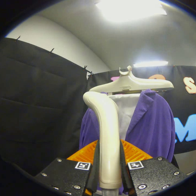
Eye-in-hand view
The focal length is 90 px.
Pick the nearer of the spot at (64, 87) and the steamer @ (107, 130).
The steamer @ (107, 130) is closest.
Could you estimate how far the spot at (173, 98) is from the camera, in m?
The spot at (173, 98) sits about 0.624 metres away.
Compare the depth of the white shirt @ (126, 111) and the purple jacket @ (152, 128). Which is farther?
The white shirt, by depth.
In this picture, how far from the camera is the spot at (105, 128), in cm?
11.6 centimetres, roughly.
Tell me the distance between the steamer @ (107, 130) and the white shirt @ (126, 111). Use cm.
Best guess: 19.6 centimetres.
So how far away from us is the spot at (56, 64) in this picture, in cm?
It's 89.9 centimetres away.
